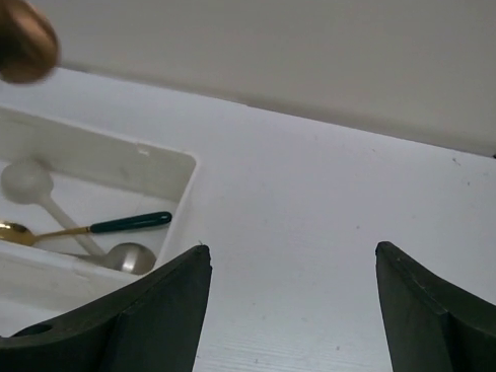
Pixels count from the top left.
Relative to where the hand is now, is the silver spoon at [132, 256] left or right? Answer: Left.
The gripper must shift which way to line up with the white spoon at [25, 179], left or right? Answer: Left.
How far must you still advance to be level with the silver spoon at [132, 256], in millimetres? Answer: 143 millimetres.
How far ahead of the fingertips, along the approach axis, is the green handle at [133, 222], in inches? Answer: 7.2 inches.
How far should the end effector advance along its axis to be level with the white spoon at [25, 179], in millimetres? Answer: 210 millimetres.
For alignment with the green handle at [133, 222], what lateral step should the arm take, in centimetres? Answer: Left 18.4 centimetres.
